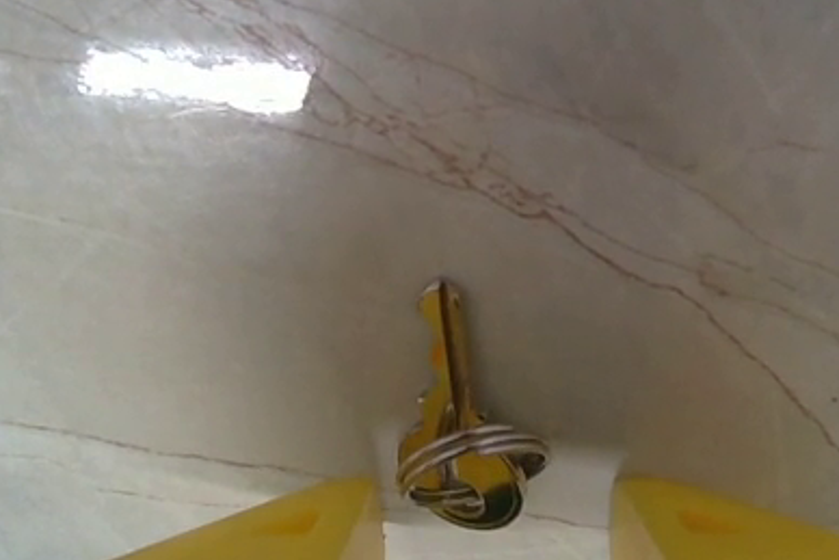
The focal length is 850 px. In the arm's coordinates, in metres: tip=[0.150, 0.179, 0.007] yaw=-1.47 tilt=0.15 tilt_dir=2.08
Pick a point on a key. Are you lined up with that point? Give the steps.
Key: at (444, 381)
Where the gripper would land: (496, 520)
Gap right in the picture ≈ -0.005 m
Gap up in the picture ≈ 0.020 m
Picture right, in the arm's axes = (cos(yaw), sin(yaw)) = (cos(-1.47), sin(-1.47)) = (0.101, -0.995)
Picture up, in the arm's axes = (-sin(yaw), cos(yaw)) = (0.995, 0.101)
Move = gap right × picture right + gap up × picture up = -0.005 × (0.101, -0.995) + 0.020 × (0.995, 0.101) = (0.019, 0.007) m
Target = tip + move = (0.150, 0.179) + (0.019, 0.007) = (0.169, 0.186) m
Distance to move = √(0.019² + 0.007²) = 0.02025 m
Lined up (within 0.02 m)? 0.02025 ≥ 0.02, so no
